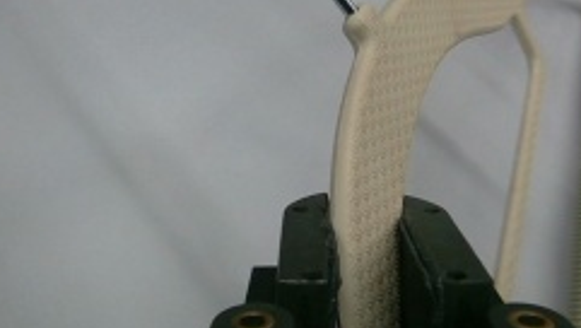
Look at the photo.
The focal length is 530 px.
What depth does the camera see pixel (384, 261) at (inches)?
3.6 in, roughly.
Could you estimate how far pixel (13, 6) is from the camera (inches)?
The camera is 8.7 in from pixel (13, 6).
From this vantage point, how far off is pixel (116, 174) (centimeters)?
About 17.9 cm.
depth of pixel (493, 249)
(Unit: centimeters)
Close to 17.8 cm.
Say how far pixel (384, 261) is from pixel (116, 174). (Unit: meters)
Roughly 0.116 m.
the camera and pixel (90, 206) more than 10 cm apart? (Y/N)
Y
